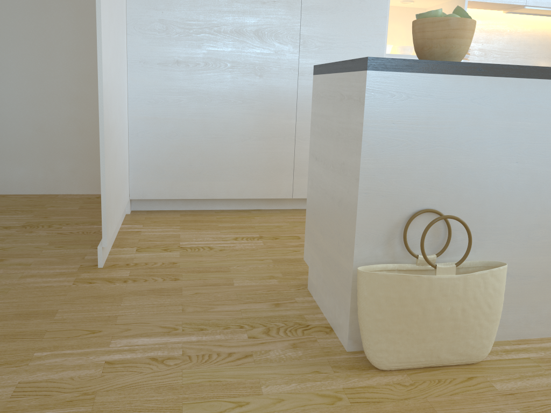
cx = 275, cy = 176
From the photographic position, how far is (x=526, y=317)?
169cm

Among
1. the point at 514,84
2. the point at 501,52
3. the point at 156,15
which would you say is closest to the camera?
the point at 514,84

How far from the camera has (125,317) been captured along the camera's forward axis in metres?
1.75

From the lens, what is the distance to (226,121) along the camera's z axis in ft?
10.3

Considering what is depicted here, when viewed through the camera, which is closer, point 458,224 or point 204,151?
point 458,224

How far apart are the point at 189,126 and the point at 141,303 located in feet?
4.90

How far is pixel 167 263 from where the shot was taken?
7.54ft

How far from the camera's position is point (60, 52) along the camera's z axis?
344 cm

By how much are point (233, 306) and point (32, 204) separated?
210cm

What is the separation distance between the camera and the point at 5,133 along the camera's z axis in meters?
3.47

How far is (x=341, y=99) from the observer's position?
164cm

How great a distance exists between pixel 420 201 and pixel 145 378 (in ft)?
3.26

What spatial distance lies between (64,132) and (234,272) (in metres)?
2.07

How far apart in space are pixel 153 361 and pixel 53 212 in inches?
77.8

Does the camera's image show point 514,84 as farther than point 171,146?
No

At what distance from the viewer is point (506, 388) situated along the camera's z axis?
1409 mm

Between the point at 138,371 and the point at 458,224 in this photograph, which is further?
the point at 458,224

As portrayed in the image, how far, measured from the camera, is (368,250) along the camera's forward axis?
152cm

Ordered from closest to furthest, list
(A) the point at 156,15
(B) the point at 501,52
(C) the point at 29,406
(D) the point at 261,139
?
(C) the point at 29,406 → (A) the point at 156,15 → (D) the point at 261,139 → (B) the point at 501,52

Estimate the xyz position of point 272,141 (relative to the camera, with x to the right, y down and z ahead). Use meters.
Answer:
(-0.02, -0.24, 3.23)

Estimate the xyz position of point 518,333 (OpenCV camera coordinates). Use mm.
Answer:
(864, 560, 1695)

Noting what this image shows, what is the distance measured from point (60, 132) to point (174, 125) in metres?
1.04

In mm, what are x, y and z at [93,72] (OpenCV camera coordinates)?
(-1336, -767, 3504)
